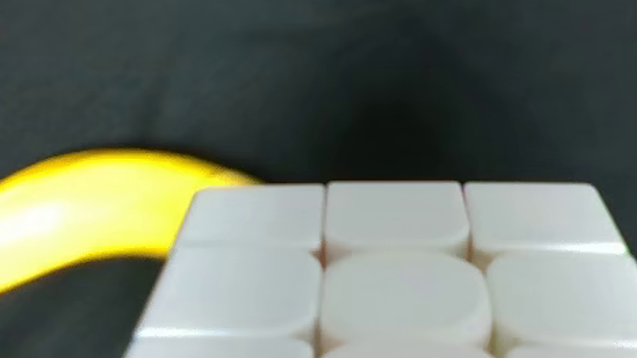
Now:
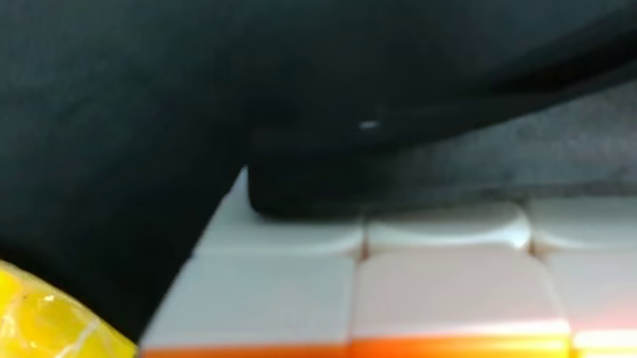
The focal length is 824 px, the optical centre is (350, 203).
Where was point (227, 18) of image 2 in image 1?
out of view
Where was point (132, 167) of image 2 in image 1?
[394, 110]
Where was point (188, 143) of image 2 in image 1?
[447, 88]
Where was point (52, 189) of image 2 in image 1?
[322, 126]
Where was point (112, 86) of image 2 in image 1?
[381, 28]
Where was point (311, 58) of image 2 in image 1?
[576, 6]
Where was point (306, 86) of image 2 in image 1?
[568, 35]
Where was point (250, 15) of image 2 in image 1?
out of view
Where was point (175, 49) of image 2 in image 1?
out of view
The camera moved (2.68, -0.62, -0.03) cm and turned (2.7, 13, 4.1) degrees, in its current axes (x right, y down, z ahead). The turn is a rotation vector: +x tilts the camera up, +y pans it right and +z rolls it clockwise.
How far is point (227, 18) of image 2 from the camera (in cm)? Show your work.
Same point in image 1: out of view, so can't triangulate
Depth by eye: about 36.0 cm
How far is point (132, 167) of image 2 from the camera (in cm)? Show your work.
Same point in image 1: (394, 110)
Lens distortion: small
With the camera's turn undone = (394, 110) rotated by (-2.7, -13, -4.1) degrees = (200, 152)
Disparity in x = 200 - 132 = 68 px
Pixels from centre = 200 - 350 = -150 px
Depth = (focal length * move right - pixels from centre * move ahead) / disparity = (824 * 2.68 - (-150) * (-0.03)) / 68 = (2208.32 - 4.5) / 68 = 2203.82 / 68 = 32.4 cm
